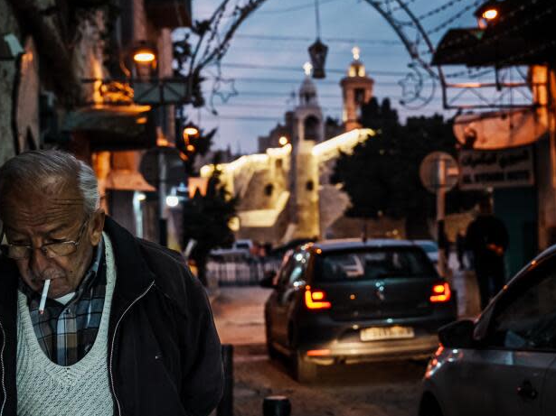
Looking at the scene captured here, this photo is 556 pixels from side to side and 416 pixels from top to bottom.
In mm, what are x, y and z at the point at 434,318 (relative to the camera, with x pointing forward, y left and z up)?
(10089, -1771, -1249)

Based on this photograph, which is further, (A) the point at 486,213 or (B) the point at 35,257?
(A) the point at 486,213

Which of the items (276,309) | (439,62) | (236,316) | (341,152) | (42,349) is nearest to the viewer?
(42,349)

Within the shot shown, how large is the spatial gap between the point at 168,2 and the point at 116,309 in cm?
2487

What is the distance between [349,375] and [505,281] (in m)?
5.82

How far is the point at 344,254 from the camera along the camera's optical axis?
10.4m

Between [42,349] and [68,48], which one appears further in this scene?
[68,48]

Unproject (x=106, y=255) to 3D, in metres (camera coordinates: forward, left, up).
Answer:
(2.68, 0.52, -0.14)

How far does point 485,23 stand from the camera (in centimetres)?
1412

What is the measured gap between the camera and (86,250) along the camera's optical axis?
263cm

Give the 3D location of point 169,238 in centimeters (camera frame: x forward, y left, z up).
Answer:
(2473, 300, -85)

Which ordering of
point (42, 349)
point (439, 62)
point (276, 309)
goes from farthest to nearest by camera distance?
point (439, 62) → point (276, 309) → point (42, 349)

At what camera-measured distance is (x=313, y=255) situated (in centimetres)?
1045

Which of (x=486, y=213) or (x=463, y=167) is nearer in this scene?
(x=486, y=213)

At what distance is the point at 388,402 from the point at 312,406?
76 cm

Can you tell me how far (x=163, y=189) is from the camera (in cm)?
1780

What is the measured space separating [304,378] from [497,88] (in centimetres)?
740

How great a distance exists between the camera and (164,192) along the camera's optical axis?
18030 millimetres

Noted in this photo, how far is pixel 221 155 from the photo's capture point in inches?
1358

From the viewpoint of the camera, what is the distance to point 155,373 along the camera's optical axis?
2.48 m

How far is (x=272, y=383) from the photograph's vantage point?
34.3 feet

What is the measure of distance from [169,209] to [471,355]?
2370 centimetres

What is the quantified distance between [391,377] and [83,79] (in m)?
6.96
